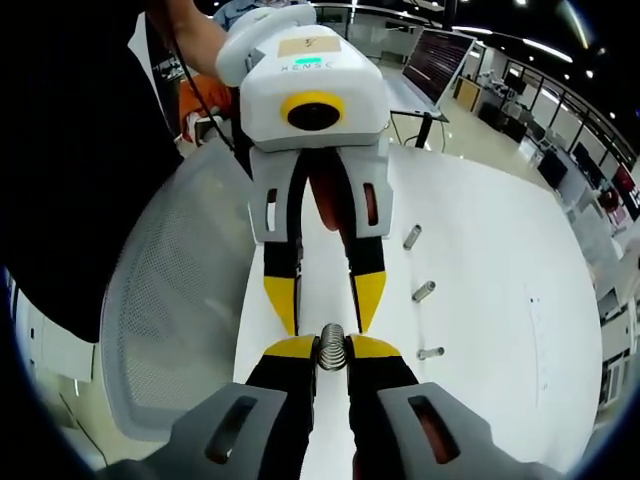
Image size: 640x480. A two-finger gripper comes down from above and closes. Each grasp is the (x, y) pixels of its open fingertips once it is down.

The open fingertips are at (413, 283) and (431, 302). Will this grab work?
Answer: Yes

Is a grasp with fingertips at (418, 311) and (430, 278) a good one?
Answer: Yes

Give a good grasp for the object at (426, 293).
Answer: [[419, 308], [424, 278]]

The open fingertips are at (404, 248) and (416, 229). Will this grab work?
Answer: Yes

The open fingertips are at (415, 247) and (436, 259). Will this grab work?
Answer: No

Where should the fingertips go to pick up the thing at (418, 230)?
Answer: [[402, 233], [420, 244]]

